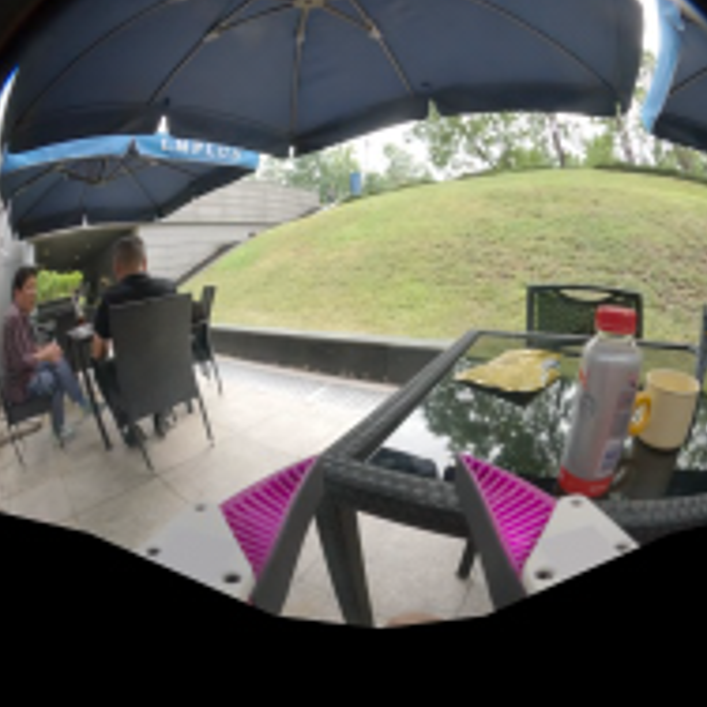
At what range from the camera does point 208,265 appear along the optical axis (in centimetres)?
676.8

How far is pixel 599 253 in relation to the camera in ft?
9.332

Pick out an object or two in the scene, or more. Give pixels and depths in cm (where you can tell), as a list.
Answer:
- red cap (614, 321): 20.2 cm
- grass slope (449, 250): 389.7 cm
- paved floor (223, 438): 181.2 cm
- dark glass-top table (411, 460)

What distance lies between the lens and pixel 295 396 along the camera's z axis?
2.447 m

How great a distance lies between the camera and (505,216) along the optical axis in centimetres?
387.5

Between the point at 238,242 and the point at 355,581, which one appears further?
the point at 238,242

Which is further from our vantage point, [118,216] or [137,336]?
[118,216]

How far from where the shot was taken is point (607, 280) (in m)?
2.610

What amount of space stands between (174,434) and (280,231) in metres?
5.518

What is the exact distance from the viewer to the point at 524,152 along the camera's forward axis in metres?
3.829

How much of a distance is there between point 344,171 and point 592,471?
20.825ft

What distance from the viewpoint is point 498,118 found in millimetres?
3809

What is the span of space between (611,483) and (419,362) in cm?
223.1

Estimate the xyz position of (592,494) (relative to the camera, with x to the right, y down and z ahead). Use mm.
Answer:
(222, 141, 228)

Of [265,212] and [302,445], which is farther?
[265,212]

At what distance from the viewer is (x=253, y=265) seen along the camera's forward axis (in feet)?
19.306

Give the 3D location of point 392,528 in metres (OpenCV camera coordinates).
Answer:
(0.133, 0.650, 1.090)

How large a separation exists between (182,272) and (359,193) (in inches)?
158.91
